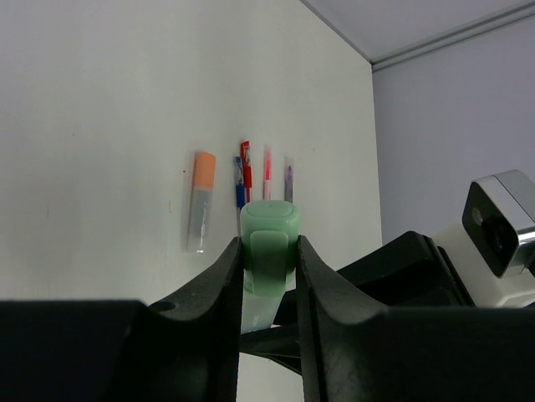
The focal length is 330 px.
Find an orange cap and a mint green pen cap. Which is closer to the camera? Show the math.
Orange cap: at (205, 161), depth ≈ 38.5 cm
Mint green pen cap: at (270, 222), depth ≈ 12.8 cm
Compare the depths: 12.8 < 38.5
Answer: mint green pen cap
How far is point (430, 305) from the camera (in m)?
0.166
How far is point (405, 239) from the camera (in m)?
0.194
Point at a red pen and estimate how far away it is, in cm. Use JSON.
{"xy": [244, 148], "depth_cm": 44.9}
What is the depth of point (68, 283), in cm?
28.0
